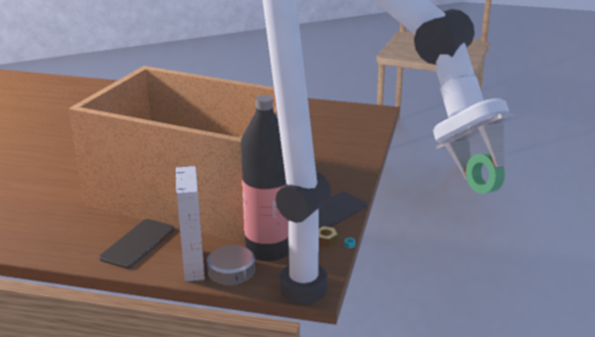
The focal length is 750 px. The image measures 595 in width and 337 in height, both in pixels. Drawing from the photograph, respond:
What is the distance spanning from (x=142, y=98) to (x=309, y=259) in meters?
0.640

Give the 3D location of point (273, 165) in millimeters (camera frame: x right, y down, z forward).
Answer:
(-42, -5, 1315)

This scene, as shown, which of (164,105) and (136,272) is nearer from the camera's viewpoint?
(136,272)

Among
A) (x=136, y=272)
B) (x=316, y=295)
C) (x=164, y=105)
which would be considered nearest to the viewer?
(x=316, y=295)

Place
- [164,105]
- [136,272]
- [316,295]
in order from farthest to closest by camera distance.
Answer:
[164,105]
[136,272]
[316,295]

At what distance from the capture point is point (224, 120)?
1.660m

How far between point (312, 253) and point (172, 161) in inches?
13.86

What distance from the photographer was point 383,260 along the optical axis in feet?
8.744

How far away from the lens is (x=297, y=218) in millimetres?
1218

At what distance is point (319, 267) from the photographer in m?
1.329

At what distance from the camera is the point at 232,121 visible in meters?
1.652

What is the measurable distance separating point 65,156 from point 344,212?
69.8 cm

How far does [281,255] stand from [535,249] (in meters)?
1.597

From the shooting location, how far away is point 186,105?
168.3 cm

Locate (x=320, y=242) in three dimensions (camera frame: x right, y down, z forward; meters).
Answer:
(0.045, 0.142, 1.447)

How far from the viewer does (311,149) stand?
47.04 inches

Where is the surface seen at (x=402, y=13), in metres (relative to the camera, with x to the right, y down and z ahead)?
(0.147, -0.218, 1.049)

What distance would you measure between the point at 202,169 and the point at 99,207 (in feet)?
0.954

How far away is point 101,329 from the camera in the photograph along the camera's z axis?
0.964 metres

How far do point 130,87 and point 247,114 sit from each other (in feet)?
0.853

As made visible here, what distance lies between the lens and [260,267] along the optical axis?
139.1 centimetres
